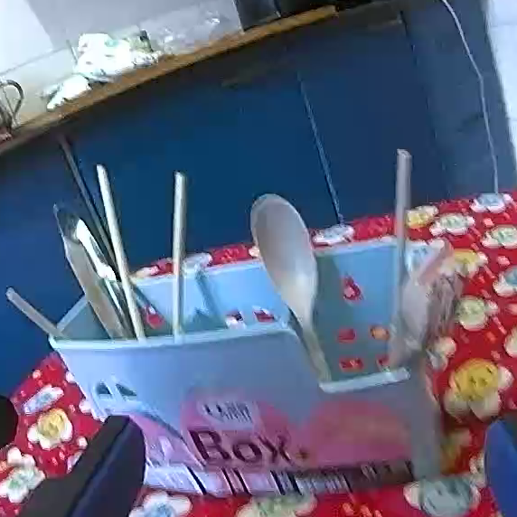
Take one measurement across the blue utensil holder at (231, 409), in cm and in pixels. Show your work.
Actual span ≈ 12.3 cm
Opposite edges: (234, 264), (256, 491)
Span in the image = sqrt((256 - 234)^2 + (491 - 264)^2) = 228 px
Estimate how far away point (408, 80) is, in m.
1.245
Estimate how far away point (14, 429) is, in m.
0.163
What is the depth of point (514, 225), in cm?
45.9
